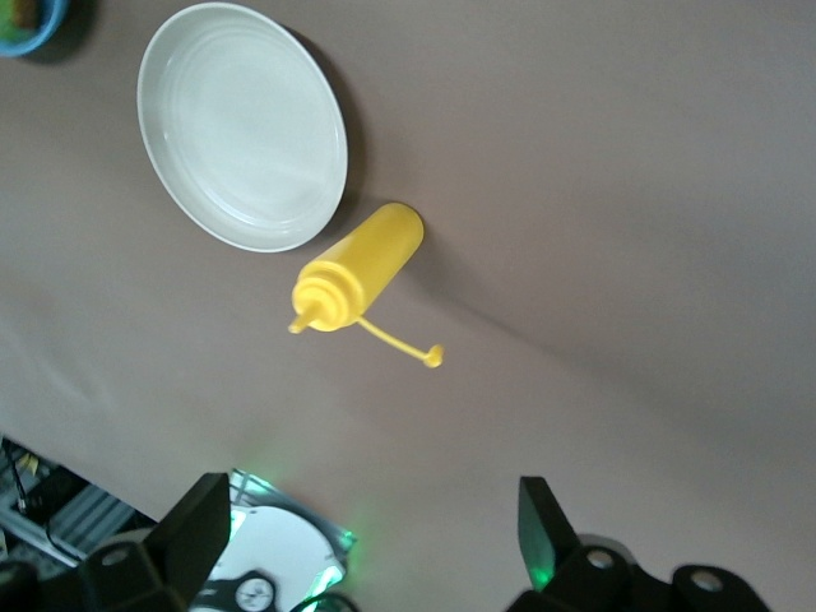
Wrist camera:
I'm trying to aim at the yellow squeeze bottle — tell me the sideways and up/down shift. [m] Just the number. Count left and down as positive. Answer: (0.031, -0.057)
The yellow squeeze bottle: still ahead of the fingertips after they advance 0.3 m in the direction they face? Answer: no
